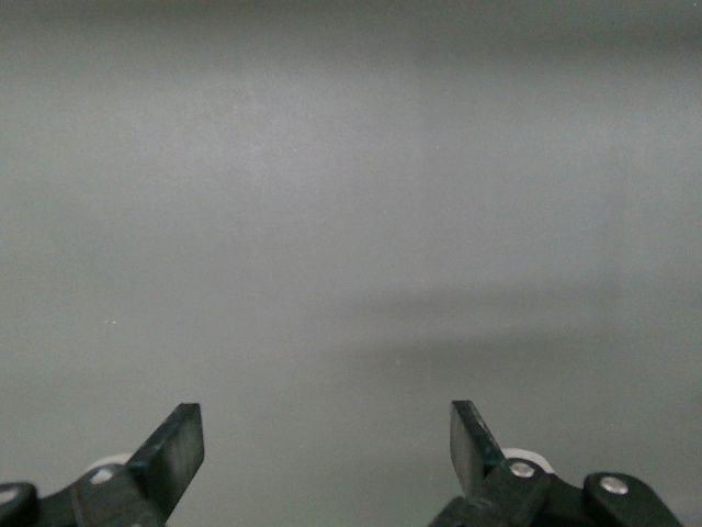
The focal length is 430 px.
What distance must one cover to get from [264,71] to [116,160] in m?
0.22

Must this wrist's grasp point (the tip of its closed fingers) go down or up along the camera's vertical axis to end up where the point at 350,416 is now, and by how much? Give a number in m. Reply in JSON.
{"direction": "down", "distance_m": 0.147}

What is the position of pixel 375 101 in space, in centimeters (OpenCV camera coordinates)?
(2.7, -20.8, 52.9)

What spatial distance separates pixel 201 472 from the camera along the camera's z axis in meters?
0.61

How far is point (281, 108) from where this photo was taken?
52.9 cm

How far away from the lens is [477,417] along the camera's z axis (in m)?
0.14

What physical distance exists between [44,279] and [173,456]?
0.56 metres

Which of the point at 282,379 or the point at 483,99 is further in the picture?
the point at 282,379

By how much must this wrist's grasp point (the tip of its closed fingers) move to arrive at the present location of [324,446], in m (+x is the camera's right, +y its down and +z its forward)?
(-0.033, 0.192, 0.441)

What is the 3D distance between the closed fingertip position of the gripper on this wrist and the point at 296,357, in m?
0.43

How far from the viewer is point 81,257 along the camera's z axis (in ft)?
1.82

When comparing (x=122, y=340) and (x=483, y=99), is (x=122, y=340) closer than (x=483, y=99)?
No

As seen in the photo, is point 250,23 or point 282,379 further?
point 282,379

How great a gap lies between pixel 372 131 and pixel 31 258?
477 millimetres

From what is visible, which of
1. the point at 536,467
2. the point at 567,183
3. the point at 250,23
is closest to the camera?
the point at 536,467

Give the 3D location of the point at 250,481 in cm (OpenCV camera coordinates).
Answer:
(-15.1, 30.9, 61.3)

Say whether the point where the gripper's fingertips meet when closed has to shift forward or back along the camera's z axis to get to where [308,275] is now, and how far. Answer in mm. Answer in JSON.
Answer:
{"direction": "forward", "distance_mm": 400}

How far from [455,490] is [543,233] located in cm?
38.9

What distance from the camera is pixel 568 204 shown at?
1.816 ft

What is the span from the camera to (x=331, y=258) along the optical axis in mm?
561

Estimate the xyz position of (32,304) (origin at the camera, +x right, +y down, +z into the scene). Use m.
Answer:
(-0.433, 0.049, 0.566)

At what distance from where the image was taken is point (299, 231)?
554 mm

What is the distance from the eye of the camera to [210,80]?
1.714ft

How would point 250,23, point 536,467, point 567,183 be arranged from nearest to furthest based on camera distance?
point 536,467 → point 250,23 → point 567,183

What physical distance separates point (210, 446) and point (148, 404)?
0.10m

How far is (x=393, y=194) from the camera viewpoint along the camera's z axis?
0.55 m

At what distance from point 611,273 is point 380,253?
0.32 metres
